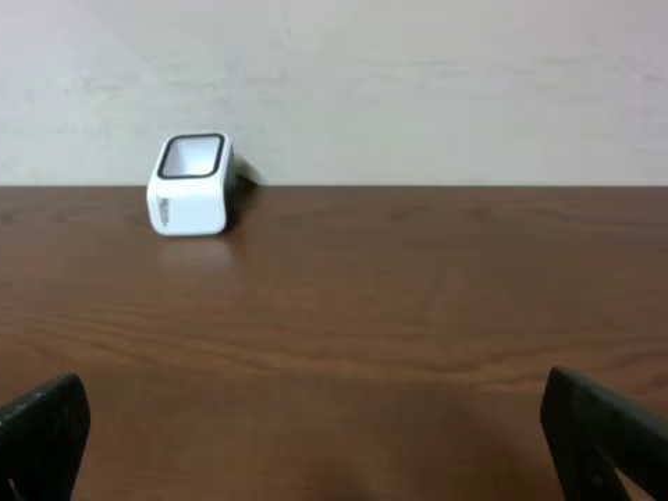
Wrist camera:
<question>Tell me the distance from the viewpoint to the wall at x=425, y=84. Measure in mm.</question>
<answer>534</answer>
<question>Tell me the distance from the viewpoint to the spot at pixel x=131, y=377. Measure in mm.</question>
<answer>327</answer>
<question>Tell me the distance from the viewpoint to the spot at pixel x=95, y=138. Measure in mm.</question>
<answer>609</answer>
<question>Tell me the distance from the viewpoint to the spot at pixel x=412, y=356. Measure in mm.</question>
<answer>339</answer>
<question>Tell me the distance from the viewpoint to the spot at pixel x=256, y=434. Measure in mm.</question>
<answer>284</answer>
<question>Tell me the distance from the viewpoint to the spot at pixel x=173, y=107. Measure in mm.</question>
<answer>574</answer>
